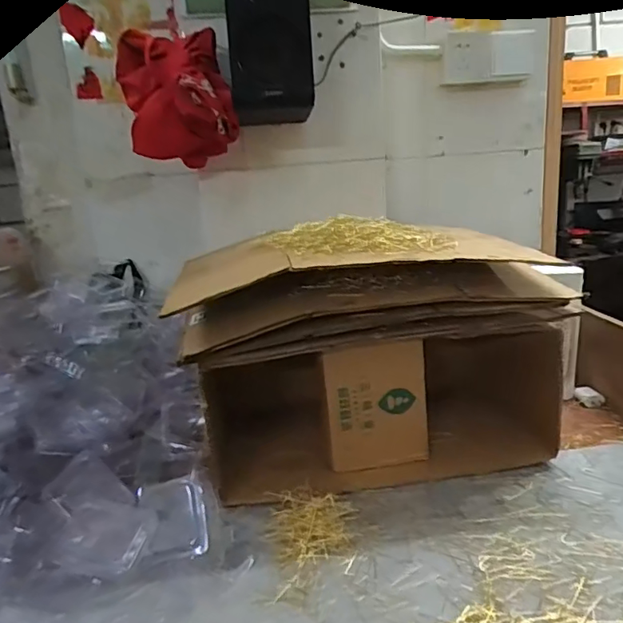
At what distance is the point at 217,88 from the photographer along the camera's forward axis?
0.785 metres

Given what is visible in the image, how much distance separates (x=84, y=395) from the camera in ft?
2.626

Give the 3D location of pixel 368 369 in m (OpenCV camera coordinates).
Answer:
(0.082, 0.083, 0.752)

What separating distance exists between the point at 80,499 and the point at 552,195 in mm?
1082

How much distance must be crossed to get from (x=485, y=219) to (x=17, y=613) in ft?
3.510

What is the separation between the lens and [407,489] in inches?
29.50

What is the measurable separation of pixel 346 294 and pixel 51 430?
0.436 metres

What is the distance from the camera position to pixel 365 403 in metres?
0.763

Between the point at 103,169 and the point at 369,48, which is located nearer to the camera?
the point at 369,48

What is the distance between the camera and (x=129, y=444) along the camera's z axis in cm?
77.1

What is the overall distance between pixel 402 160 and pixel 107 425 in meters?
0.765

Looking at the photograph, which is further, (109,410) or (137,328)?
(137,328)

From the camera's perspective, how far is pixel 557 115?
111.7 centimetres

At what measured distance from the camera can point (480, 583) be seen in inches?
22.17

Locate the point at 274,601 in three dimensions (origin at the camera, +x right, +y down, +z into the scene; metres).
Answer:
(-0.040, 0.311, 0.562)

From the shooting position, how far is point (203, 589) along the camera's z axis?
58.5 cm

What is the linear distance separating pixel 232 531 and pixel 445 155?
0.851 metres

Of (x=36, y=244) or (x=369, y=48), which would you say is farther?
(x=36, y=244)

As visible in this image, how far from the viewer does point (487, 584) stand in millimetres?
562

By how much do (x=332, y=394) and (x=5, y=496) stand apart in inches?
17.43

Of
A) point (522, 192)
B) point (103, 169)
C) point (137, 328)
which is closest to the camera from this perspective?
point (137, 328)

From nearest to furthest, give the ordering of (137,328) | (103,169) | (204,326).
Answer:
(204,326) → (137,328) → (103,169)

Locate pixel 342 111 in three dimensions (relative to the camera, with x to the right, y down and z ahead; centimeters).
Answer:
(5.6, -36.4, 95.5)
